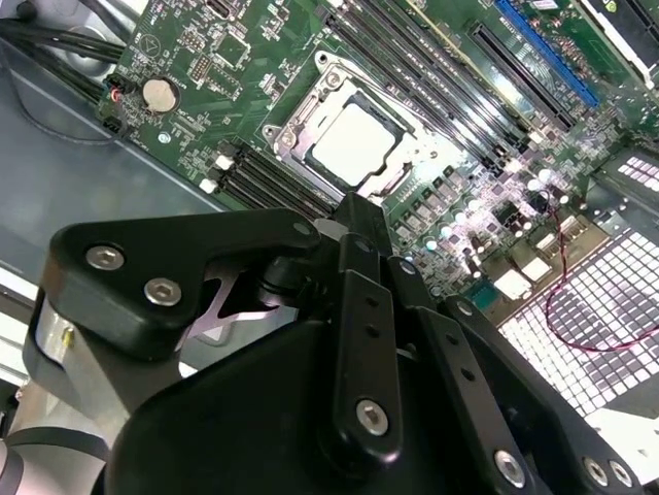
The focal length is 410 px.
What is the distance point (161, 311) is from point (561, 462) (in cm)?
8.1

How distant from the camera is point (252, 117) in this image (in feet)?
0.863

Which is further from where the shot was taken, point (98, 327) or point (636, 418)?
point (636, 418)

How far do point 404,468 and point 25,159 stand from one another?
229 mm

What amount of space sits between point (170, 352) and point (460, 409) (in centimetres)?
5.4

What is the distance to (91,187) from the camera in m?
0.221

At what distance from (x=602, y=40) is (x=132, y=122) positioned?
0.264m

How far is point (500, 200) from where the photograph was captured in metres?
0.290

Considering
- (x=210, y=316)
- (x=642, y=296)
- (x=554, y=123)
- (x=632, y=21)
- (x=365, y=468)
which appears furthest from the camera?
(x=554, y=123)

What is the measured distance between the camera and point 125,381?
0.222 feet

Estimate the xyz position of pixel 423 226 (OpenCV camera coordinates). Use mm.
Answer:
(70, -13, 300)

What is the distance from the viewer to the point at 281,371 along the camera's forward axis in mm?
74

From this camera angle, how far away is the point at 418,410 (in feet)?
0.260

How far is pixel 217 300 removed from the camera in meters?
0.099

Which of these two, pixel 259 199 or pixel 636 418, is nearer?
pixel 636 418

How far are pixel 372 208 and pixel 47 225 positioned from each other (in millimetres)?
148

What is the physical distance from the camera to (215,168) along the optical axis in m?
0.264

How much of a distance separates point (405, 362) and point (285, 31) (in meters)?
0.215

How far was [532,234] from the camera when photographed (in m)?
0.299

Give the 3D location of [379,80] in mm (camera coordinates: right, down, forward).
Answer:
(31, -100, 250)

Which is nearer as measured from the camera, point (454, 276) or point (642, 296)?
point (642, 296)

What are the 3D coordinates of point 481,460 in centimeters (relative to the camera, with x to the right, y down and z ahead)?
(2.4, 3.4, 6.4)

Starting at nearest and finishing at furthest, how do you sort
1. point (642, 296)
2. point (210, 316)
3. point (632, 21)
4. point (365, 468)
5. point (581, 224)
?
point (365, 468) → point (210, 316) → point (632, 21) → point (642, 296) → point (581, 224)
